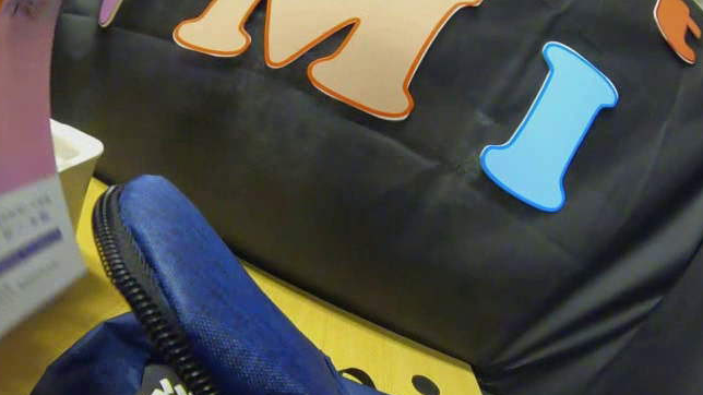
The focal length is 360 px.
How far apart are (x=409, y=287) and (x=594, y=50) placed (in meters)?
0.56

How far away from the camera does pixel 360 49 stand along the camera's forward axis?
0.44 metres

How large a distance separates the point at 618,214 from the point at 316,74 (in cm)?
54.8

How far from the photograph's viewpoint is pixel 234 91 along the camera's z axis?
1.542 feet

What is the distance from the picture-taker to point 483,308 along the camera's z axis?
0.53 meters

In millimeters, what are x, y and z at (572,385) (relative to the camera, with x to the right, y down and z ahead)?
(491, 435, 538)

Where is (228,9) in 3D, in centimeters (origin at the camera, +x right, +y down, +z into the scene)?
(-17.8, -33.2, 42.8)

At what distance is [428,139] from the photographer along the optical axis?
47.0 cm

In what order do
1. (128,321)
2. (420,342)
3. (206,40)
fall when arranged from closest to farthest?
(128,321)
(206,40)
(420,342)

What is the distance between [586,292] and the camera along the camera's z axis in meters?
0.51

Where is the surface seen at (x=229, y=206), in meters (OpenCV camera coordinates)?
(-0.188, 0.011, 0.519)

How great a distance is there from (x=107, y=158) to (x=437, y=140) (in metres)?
0.55

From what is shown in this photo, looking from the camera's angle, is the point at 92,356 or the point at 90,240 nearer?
the point at 92,356

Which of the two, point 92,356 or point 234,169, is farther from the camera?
point 234,169

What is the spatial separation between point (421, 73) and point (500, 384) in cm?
67.1

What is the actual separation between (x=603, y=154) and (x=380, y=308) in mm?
480

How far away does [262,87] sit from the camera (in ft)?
1.53

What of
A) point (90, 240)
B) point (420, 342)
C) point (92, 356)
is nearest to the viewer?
point (92, 356)

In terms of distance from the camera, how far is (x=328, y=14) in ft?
1.39

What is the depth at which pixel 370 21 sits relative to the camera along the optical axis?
42.5cm

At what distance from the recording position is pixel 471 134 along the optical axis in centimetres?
46.5

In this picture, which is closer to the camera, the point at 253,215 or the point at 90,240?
the point at 90,240

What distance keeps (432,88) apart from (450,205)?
0.19 metres
